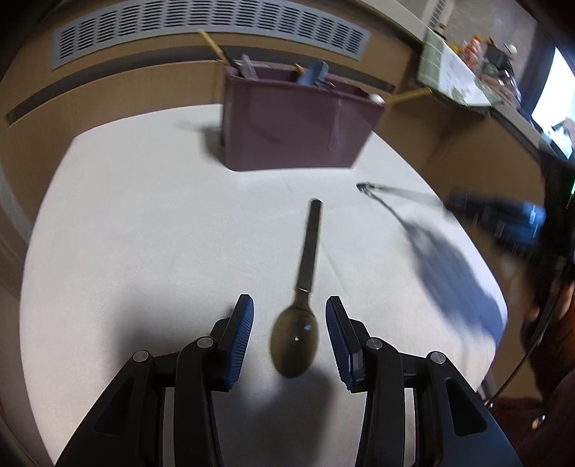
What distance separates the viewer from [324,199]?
9.07 inches

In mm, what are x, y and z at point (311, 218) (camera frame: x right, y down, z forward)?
(22, -22, 208)

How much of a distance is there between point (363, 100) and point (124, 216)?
0.860ft

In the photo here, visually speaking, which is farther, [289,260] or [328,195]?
[328,195]

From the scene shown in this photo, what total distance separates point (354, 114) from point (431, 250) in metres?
0.18

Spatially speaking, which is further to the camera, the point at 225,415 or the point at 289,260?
the point at 289,260

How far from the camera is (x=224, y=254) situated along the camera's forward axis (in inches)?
6.49

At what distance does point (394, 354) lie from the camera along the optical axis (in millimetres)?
67

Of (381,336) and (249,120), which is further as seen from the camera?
(249,120)

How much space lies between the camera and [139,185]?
0.18m

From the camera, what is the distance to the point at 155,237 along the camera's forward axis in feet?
0.52

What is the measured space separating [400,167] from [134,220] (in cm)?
40.0

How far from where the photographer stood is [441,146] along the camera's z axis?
2.204 feet

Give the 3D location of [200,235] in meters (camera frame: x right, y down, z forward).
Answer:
(-0.071, -0.006, 0.169)

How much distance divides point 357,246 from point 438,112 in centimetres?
73.1

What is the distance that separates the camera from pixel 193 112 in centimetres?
29.2

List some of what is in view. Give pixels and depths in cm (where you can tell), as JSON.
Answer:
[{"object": "grey vent grille", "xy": [217, 17]}, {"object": "cluttered counter", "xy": [495, 73]}, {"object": "maroon utensil box", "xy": [294, 125], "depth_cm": 19.8}, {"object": "white table", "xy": [143, 233], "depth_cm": 15.6}, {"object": "long dark handle", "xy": [308, 244], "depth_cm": 19.0}]

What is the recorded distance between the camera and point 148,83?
9.19 inches
